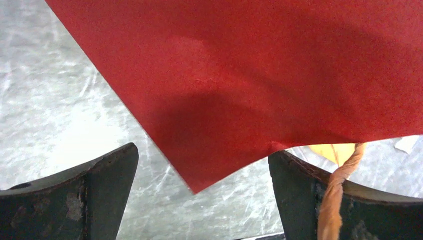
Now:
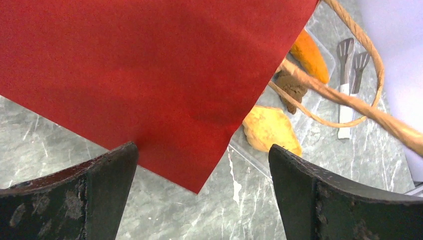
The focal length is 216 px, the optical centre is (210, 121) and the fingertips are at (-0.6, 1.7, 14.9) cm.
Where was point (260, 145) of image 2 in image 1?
[317, 151]
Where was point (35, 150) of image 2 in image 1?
[93, 109]
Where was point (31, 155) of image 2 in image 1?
[89, 113]
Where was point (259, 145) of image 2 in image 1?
[317, 151]
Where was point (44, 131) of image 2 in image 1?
[102, 90]
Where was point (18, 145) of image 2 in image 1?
[76, 101]
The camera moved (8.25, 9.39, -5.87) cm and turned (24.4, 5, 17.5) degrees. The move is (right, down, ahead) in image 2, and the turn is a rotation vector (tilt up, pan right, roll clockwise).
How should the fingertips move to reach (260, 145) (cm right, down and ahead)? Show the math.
In image 1: (317, 151)
Lens distortion: small
Without the rotation = (317, 151) rotated by (-24.4, -5, -17.5) degrees = (325, 215)
Disparity in y = 215 - 145 = 70 px
Pixels from centre = 215 - 121 = 94 px
Depth = (focal length * move down - pixels from centre * move ahead) / disparity = (216 * 9.39 - 94 * (-5.87)) / 70 = (2028.24 - (-551.78)) / 70 = 2580.02 / 70 = 36.9 cm
Right of the camera ≈ 8.4 cm
Down from the camera ≈ 4.2 cm
From the fingertips = (right, down, depth) - fingertips = (8.4, 4.2, 36.9) - (-0.6, 1.7, 14.9) = (9.0, 2.5, 22.0) cm
Between the fingers? no
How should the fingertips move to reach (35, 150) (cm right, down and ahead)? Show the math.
In image 1: (93, 109)
Lens distortion: small
Without the rotation = (93, 109) rotated by (-24.4, -5, -17.5) degrees = (70, 253)
Disparity in y = 253 - 150 = 103 px
Pixels from centre = 253 - 121 = 132 px
Depth = (focal length * move down - pixels from centre * move ahead) / disparity = (216 * 9.39 - 132 * (-5.87)) / 103 = (2028.24 - (-774.84)) / 103 = 2803.08 / 103 = 27.2 cm
Right of the camera ≈ -22.4 cm
Down from the camera ≈ 3.7 cm
From the fingertips = (right, down, depth) - fingertips = (-22.4, 3.7, 27.2) - (-0.6, 1.7, 14.9) = (-21.8, 2.0, 12.3) cm
Between the fingers? no
